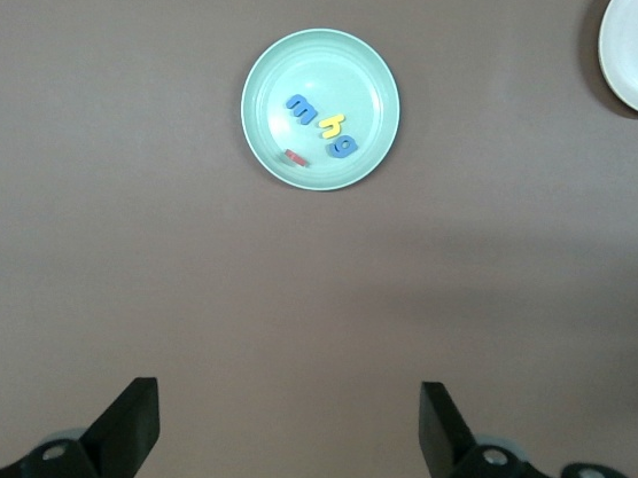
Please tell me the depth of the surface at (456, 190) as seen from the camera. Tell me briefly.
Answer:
60.3 cm or so.
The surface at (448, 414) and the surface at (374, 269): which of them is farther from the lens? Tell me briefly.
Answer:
The surface at (374, 269) is the more distant one.
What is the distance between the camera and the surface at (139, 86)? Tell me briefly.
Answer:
Roughly 57.3 cm.
